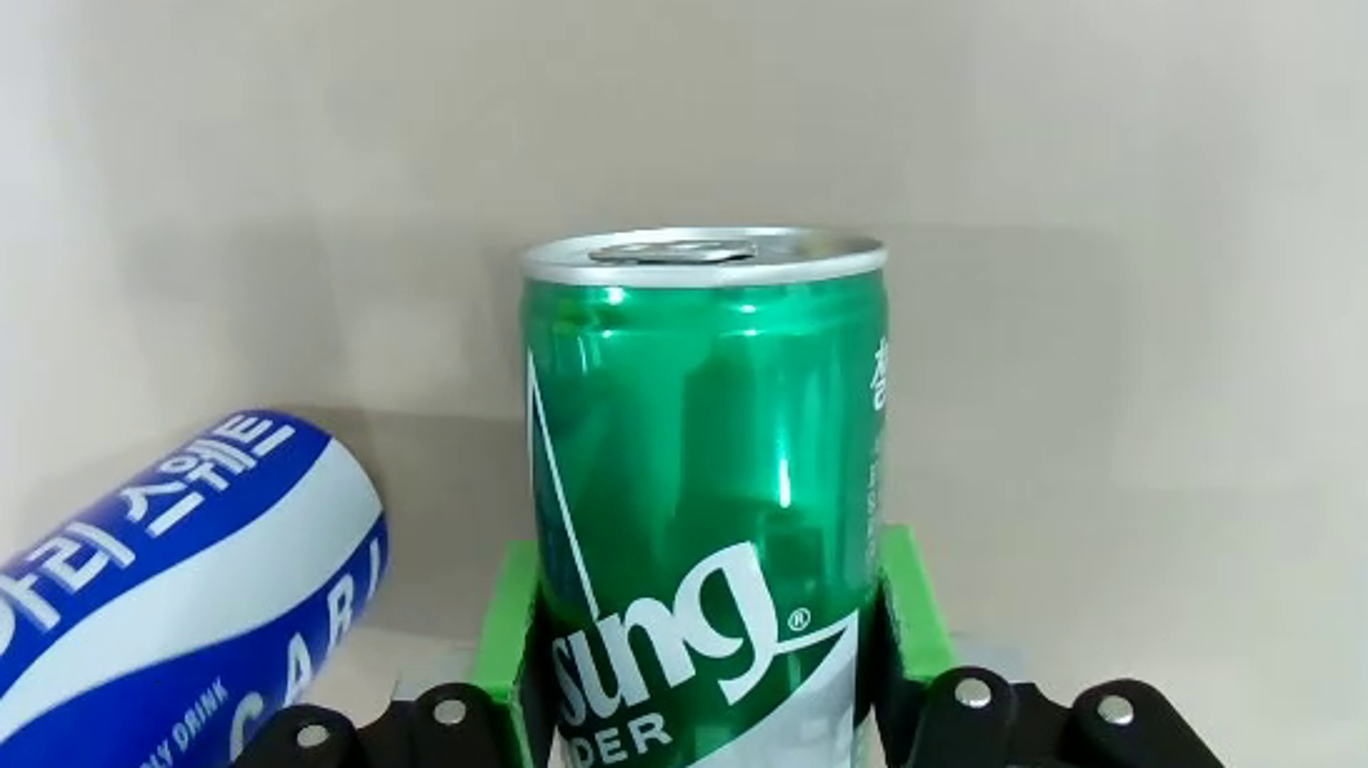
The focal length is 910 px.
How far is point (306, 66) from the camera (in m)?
0.16
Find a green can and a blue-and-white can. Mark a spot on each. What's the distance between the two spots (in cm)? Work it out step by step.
Green can: at (704, 474), depth ≈ 10.9 cm
Blue-and-white can: at (141, 661), depth ≈ 9.9 cm
Difference in the image plane ≈ 8.0 cm
Depth difference = 10.9 − 9.9 = 1.0 cm
Total distance = √(difference in the image plane² + depth difference²) = √(8.0² + 1.0²) = 8.1 cm
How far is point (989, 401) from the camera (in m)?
0.17
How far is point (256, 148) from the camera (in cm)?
16.6
